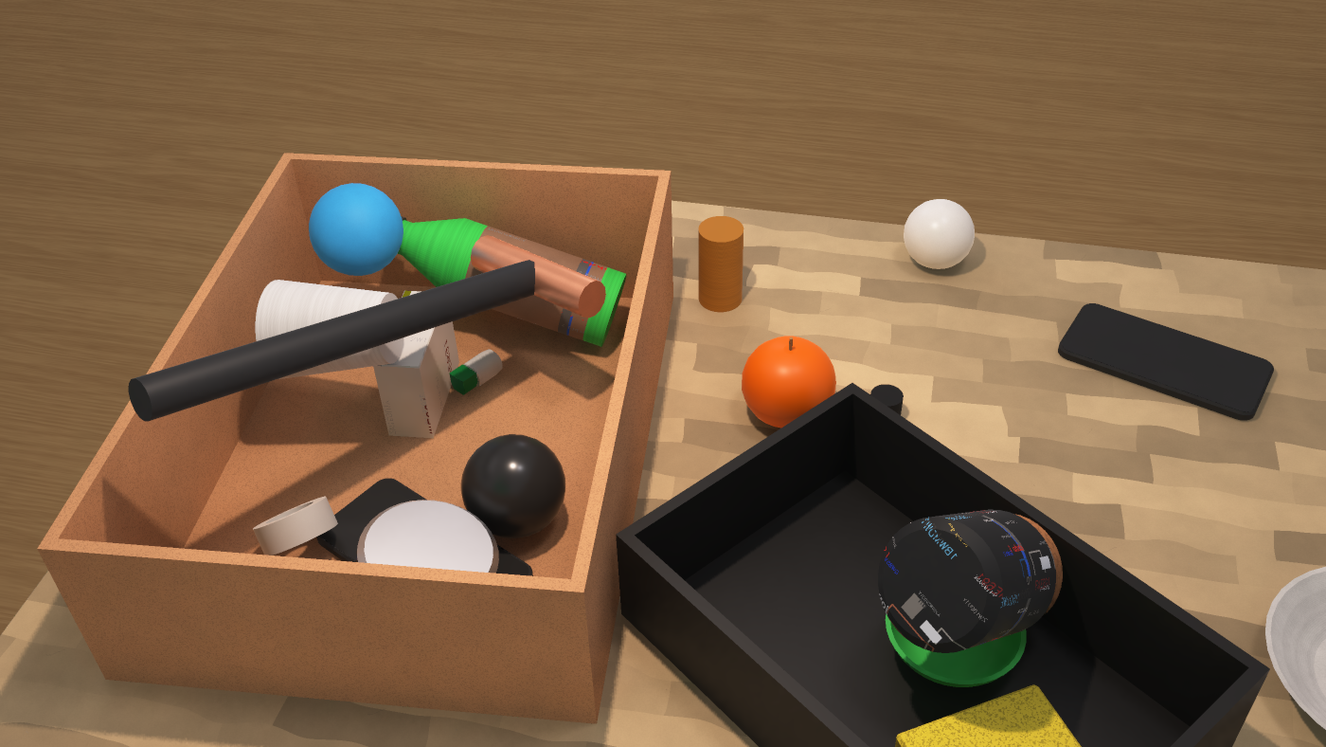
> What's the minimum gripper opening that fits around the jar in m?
0.068 m
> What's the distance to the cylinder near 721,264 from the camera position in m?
0.996 m
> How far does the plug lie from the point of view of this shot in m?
0.951 m
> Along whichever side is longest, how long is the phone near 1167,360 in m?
0.144 m
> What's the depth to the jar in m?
0.676 m
